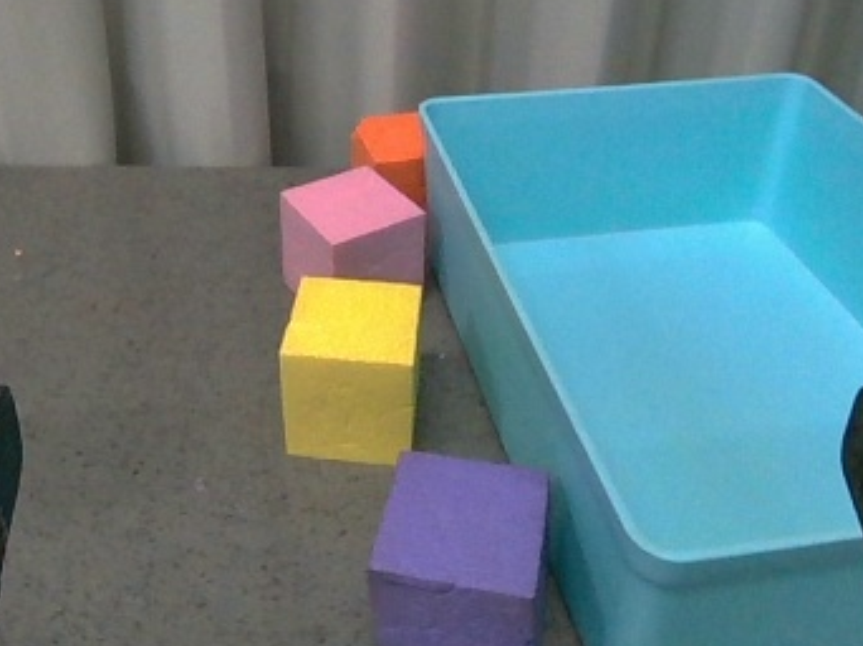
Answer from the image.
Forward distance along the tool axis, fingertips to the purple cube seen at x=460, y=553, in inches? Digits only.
6.4
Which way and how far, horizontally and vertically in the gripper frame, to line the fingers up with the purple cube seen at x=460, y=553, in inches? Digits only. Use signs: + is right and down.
[1.5, 8.5]
